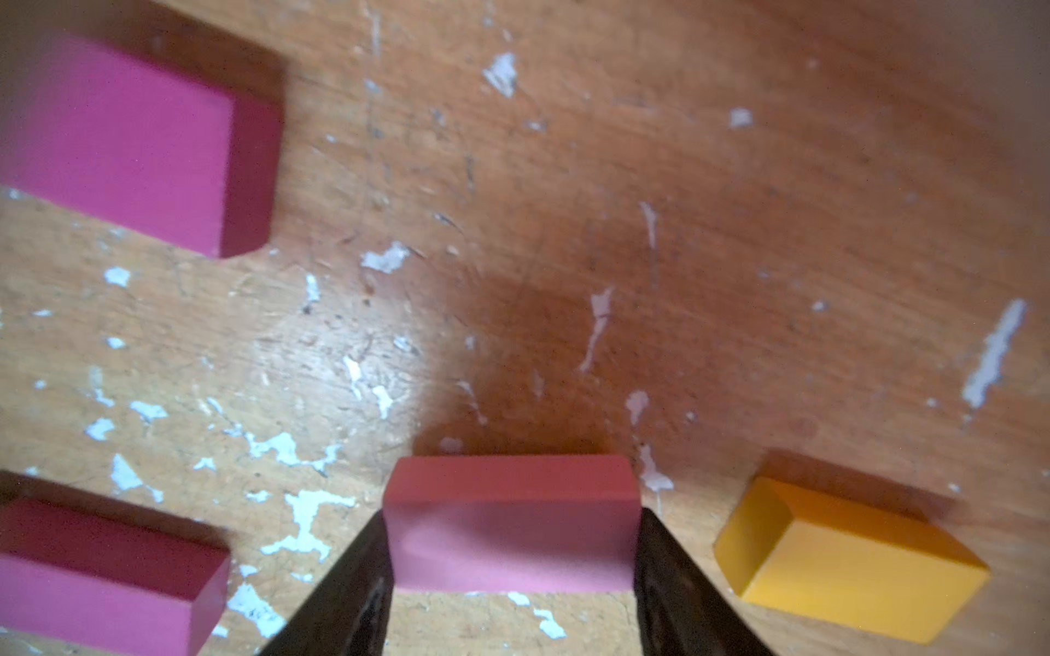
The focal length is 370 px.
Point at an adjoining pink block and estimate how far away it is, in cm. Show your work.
Location: (494, 522)
Edge pixels: (385, 523), (639, 523)
Size in the image = 639 - 385 = 254 px
Real size ≈ 5.9 cm
Depth = focal length * real size / size in the image = 370 * 5.9 / 254 = 8.6 cm
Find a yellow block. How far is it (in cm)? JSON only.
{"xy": [822, 556], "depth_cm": 9.9}
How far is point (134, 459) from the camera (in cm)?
10.6
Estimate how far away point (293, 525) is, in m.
0.11
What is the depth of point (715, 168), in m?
0.09
